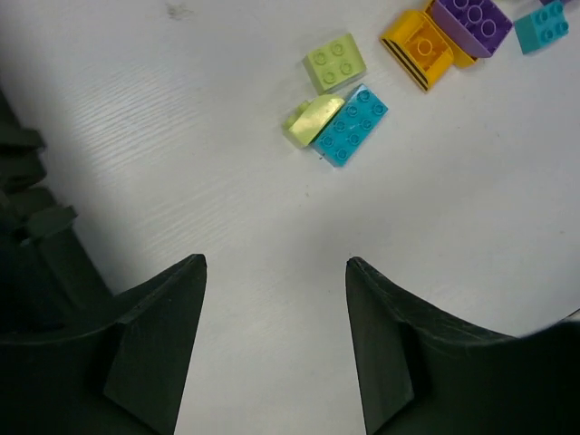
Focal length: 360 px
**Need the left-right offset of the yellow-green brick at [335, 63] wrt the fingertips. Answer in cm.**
4.4 centimetres right.

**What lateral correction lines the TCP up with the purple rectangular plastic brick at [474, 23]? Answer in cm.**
Roughly 15.2 centimetres right for the purple rectangular plastic brick at [474, 23].

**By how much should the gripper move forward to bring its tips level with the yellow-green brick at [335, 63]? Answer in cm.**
Roughly 19.6 centimetres.

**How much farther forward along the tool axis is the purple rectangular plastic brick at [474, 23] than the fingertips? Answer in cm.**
21.5 centimetres ahead.

